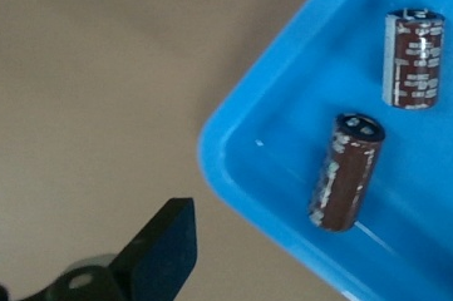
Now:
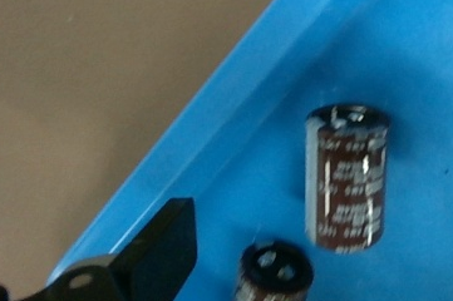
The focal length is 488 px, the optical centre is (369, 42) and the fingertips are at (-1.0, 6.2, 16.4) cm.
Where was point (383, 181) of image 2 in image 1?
[439, 61]
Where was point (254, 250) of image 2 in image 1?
[343, 116]
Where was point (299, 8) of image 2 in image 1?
out of view
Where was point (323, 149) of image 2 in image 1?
[399, 33]
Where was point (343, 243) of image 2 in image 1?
[411, 103]
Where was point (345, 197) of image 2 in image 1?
[414, 68]
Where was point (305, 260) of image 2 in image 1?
[378, 125]
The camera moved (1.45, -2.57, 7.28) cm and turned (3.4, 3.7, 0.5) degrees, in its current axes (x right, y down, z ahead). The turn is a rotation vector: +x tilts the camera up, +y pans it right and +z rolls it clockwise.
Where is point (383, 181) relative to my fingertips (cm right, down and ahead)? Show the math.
Match in image 1: (439, 61)
Lens distortion: small
Without the rotation = (439, 61) rotated by (-3.4, -3.7, -0.5) degrees = (408, 89)
Disparity in y = 89 - 181 = -92 px
Pixels from centre = 89 - 42 = 47 px
Depth = (focal length * move down - pixels from centre * move ahead) / disparity = (488 * (-2.57) - 47 * 7.28) / (-92) = (-1254.16 - 342.16) / (-92) = -1596.32 / (-92) = 17.4 cm
Right of the camera = (x - centre x) * depth / focal length = (383 - 369) * 17.4 / 488 = 0.5 cm
Down from the camera = (y - centre y) * depth / focal length = (181 - 42) * 17.4 / 488 = 5.0 cm
Offset = (right, down, depth) - fingertips = (0.5, 5.0, 17.4) - (-1.0, 6.2, 16.4) = (1.5, -1.2, 1.0) cm
Between the fingers? maybe
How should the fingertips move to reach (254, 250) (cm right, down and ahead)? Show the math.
Match in image 1: (343, 116)
Lens distortion: small
Without the rotation = (343, 116) rotated by (-3.4, -3.7, -0.5) degrees = (312, 147)
Disparity in y = 147 - 250 = -103 px
Pixels from centre = 147 - 42 = 105 px
Depth = (focal length * move down - pixels from centre * move ahead) / disparity = (488 * (-2.57) - 105 * 7.28) / (-103) = (-1254.16 - 764.4) / (-103) = -2018.56 / (-103) = 19.6 cm
Right of the camera = (x - centre x) * depth / focal length = (254 - 369) * 19.6 / 488 = -4.6 cm
Down from the camera = (y - centre y) * depth / focal length = (250 - 42) * 19.6 / 488 = 8.4 cm
Offset = (right, down, depth) - fingertips = (-4.6, 8.4, 19.6) - (-1.0, 6.2, 16.4) = (-3.6, 2.2, 3.2) cm
Between the fingers? no
